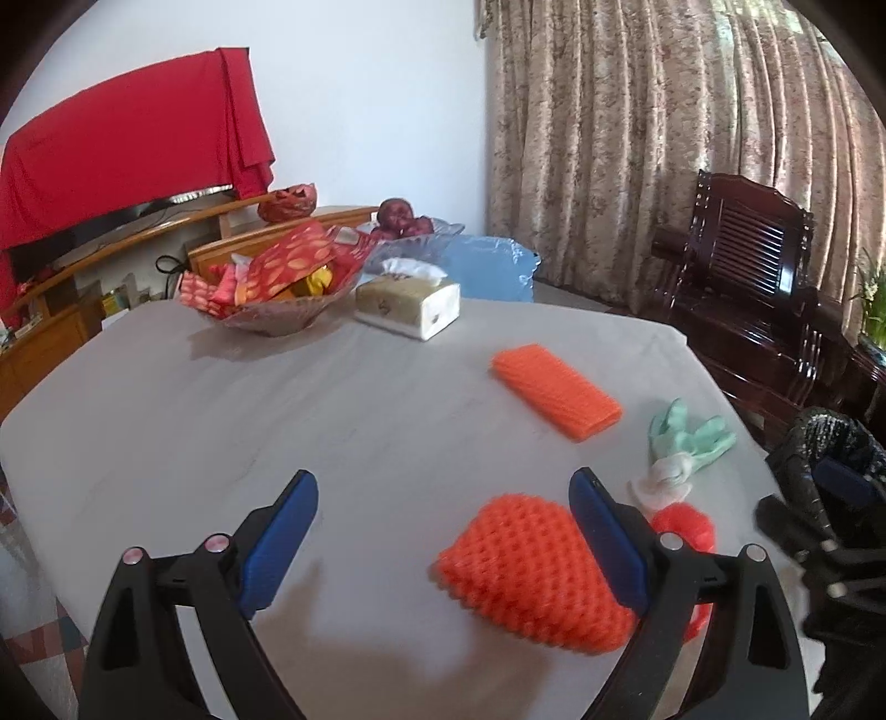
| depth to the tissue box | 39.9 centimetres. |
| the tissue box width estimate | 7.3 centimetres. |
| max dimension of the tissue box | 14.0 centimetres. |
